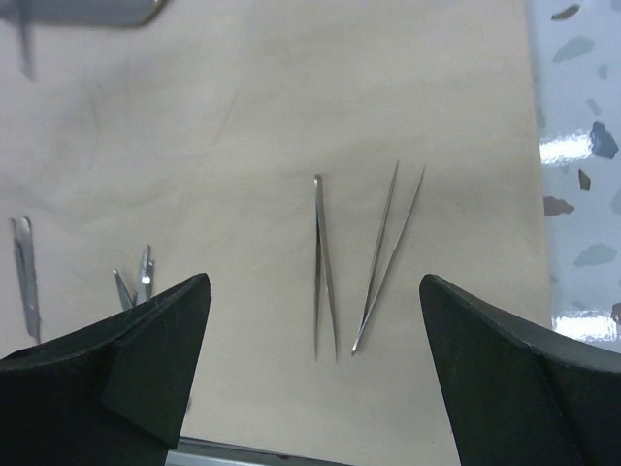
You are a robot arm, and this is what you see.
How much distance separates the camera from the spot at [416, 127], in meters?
0.245

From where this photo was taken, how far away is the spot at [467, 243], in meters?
0.235

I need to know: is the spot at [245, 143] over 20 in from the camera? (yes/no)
no

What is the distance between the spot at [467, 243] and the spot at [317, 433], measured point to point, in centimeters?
17.0

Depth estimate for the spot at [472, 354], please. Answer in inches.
4.0

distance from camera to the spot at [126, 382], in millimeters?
85

